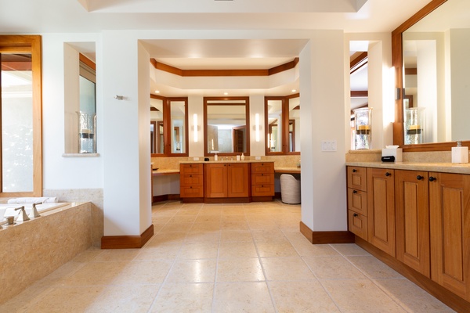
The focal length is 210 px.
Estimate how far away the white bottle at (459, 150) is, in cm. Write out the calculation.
Edge pixels: (460, 140), (460, 163)
Physical span ~ 17.8 cm
Span in the image = 163 - 140 = 23 px
Distance = focal length * physical span / span in the image = 210 * 17.8 / 23 = 162.5 cm
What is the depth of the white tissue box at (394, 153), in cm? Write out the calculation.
Edge pixels: (381, 155), (402, 155)
Physical span ~ 22.6 cm
Span in the image = 402 - 381 = 21 px
Distance = focal length * physical span / span in the image = 210 * 22.6 / 21 = 226.0 cm
